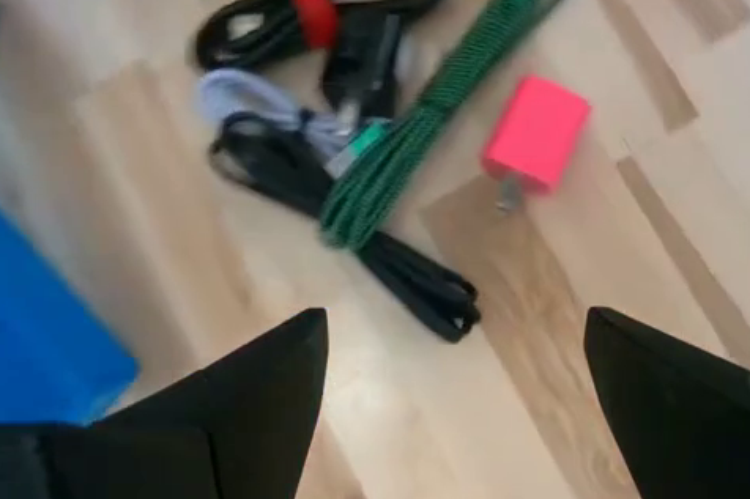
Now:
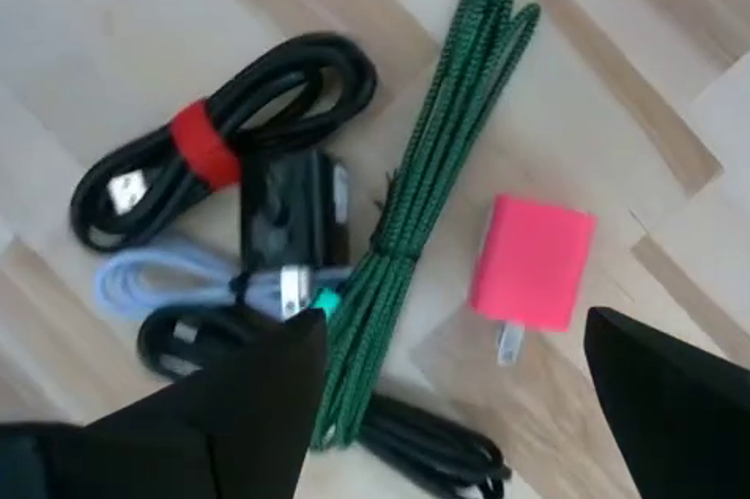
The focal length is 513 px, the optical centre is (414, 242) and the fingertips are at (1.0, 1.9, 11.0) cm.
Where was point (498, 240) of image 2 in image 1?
[516, 107]
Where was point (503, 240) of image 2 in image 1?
[520, 107]
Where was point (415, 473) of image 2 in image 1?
[401, 287]
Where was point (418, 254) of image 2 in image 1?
[450, 111]
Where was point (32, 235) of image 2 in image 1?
[153, 60]
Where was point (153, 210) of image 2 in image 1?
[258, 41]
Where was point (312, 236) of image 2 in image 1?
[372, 82]
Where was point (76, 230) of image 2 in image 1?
[195, 49]
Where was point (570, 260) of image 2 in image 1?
[567, 131]
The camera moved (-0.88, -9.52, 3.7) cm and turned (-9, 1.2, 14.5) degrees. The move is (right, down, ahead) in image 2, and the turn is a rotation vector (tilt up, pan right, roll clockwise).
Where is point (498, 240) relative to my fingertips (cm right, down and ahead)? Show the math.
In image 1: (516, 107)
Lens distortion: small
Corrected for the turn = (516, 107) rotated by (9, -1.2, -14.5) degrees = (461, -4)
Shift in y = -4 - 240 = -244 px
Pixels from centre = -4 - 242 = -246 px
Depth = (focal length * move down - pixels from centre * move ahead) / shift = (513 * (-9.52) - (-246) * 3.7) / (-244) = (-4883.76 - (-910.2)) / (-244) = -3973.56 / (-244) = 16.3 cm
Right of the camera = (x - centre x) * depth / focal length = (498 - 414) * 16.3 / 513 = 2.7 cm
Down from the camera = (y - centre y) * depth / focal length = (240 - 242) * 16.3 / 513 = -0.1 cm
Offset = (right, down, depth) - fingertips = (2.7, -0.1, 16.3) - (1.0, 1.9, 11.0) = (1.7, -2.0, 5.3) cm
Between the fingers? no
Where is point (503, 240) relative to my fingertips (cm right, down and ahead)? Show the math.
In image 1: (520, 107)
Lens distortion: small
Corrected for the turn = (520, 107) rotated by (9, -1.2, -14.5) degrees = (465, -5)
Shift in y = -5 - 240 = -245 px
Pixels from centre = -5 - 242 = -247 px
Depth = (focal length * move down - pixels from centre * move ahead) / shift = (513 * (-9.52) - (-247) * 3.7) / (-245) = (-4883.76 - (-913.9)) / (-245) = -3969.86 / (-245) = 16.2 cm
Right of the camera = (x - centre x) * depth / focal length = (503 - 414) * 16.2 / 513 = 2.8 cm
Down from the camera = (y - centre y) * depth / focal length = (240 - 242) * 16.2 / 513 = -0.1 cm
Offset = (right, down, depth) - fingertips = (2.8, -0.1, 16.2) - (1.0, 1.9, 11.0) = (1.8, -2.0, 5.2) cm
Between the fingers? no
